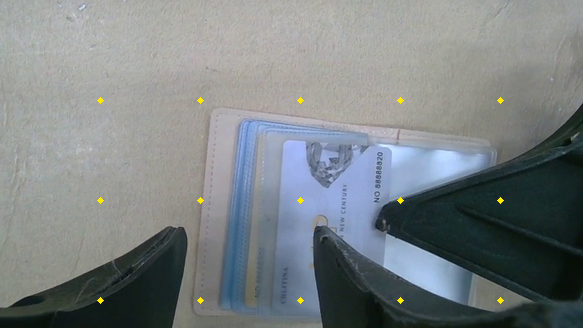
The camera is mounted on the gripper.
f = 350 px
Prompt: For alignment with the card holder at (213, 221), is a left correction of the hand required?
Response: yes

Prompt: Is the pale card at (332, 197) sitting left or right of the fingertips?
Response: right

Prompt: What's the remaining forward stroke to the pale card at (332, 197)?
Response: 3.7 centimetres

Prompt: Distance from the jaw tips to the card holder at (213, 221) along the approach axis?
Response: 2.2 centimetres

